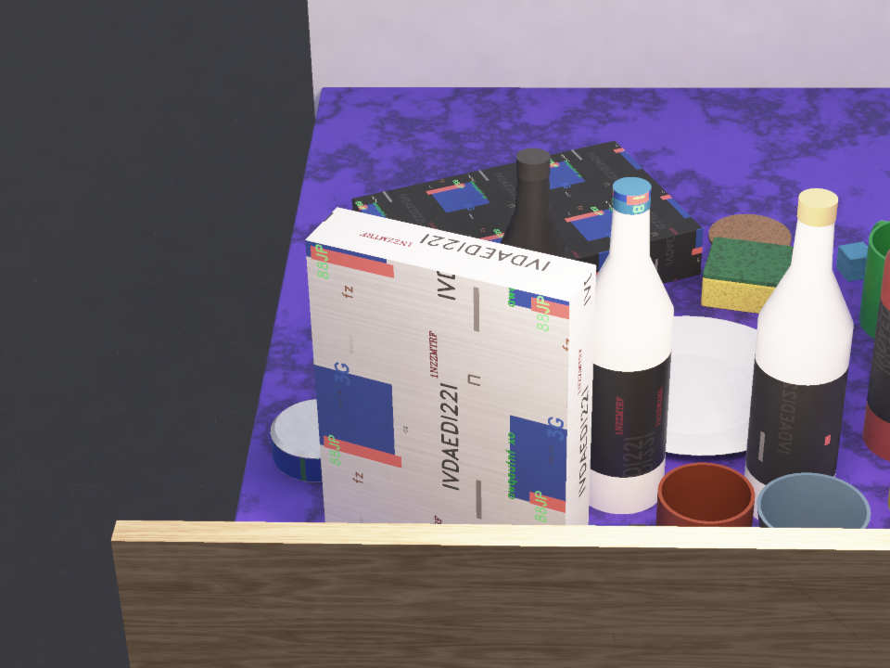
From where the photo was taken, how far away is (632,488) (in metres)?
1.64

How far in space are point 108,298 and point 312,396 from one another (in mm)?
1443

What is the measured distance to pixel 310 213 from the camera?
2074 millimetres

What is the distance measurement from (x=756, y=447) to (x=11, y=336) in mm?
1760

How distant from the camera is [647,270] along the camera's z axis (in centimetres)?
154.2

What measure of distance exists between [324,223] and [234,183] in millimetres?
2040

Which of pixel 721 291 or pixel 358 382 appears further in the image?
pixel 721 291

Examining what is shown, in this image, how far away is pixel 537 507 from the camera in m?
1.49

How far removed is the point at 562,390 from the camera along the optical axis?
141.9 cm

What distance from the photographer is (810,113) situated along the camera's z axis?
2.24m

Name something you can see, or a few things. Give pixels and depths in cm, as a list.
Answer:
- cube [852, 261]: 193.0 cm
- box [449, 376]: 145.9 cm

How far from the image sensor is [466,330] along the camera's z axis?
1.43m

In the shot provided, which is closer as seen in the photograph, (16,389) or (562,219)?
(562,219)

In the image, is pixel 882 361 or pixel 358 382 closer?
pixel 358 382

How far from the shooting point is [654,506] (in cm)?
166.0

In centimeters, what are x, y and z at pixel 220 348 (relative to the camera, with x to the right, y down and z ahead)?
(-35.5, 2.3, 304.8)

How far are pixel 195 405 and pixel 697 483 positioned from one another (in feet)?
4.81

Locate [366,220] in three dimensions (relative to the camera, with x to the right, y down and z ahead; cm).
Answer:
(-6.0, -8.6, 146.8)
